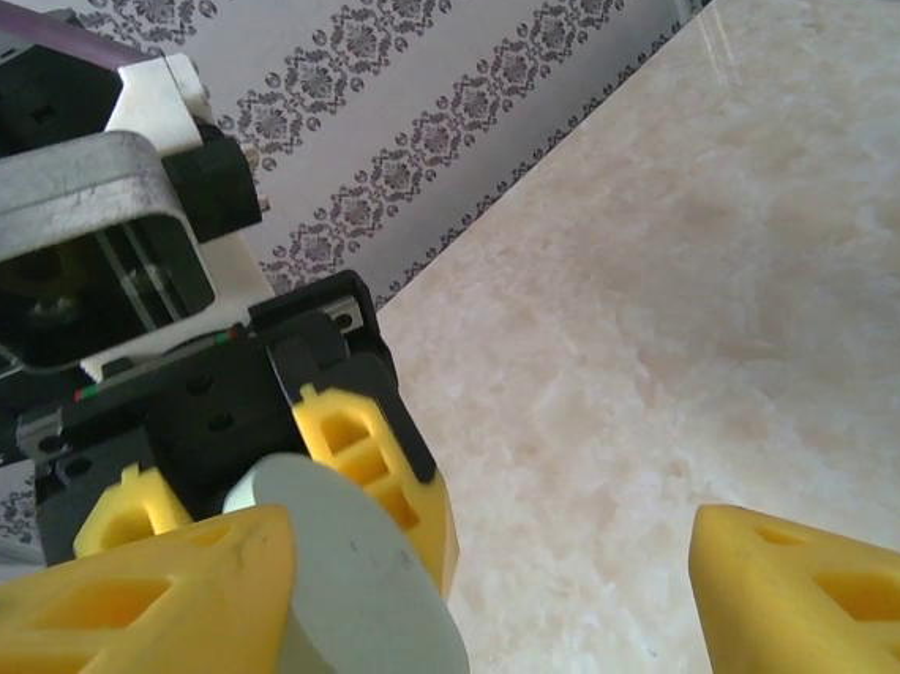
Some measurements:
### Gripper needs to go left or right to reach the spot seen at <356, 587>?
left

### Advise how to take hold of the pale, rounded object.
Close the fingers gently around its sides, taking care not to hit the other gripper.

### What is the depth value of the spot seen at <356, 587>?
4.2 in

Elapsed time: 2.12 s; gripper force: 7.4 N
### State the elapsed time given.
The elapsed time is 2.12 s.

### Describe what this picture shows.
A robot gripper with yellow fingers is open near another gripper that has a pale, rounded object at its yellow fingers, above a cream marbled surface with patterned wallpaper behind.

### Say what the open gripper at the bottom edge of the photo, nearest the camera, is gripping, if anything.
Nothing between its fingers

